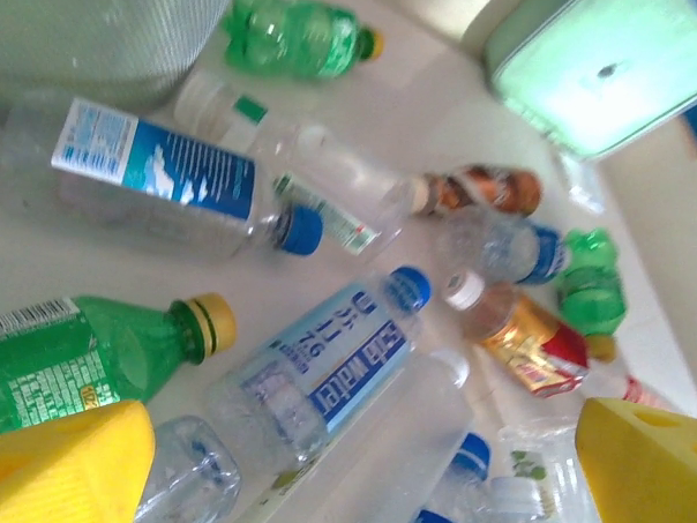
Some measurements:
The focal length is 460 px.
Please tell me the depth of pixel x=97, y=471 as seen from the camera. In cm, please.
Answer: 7.8cm from the camera.
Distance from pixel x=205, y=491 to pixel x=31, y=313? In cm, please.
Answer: Approximately 9.6cm.
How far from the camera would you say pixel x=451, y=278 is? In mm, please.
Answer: Somewhere near 361mm.
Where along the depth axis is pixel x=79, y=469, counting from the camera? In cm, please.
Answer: Looks like 7.3cm.
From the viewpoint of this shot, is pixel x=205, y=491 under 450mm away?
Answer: yes
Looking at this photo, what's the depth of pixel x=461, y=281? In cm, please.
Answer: Around 35.1cm.
